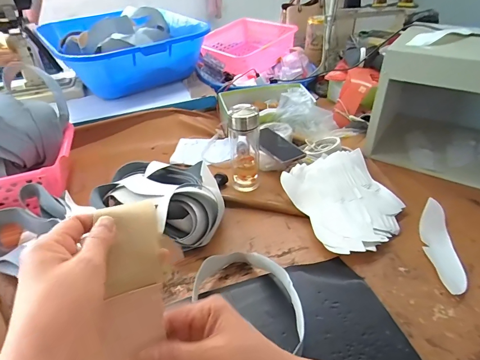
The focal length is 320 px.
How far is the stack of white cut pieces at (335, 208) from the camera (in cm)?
69.7
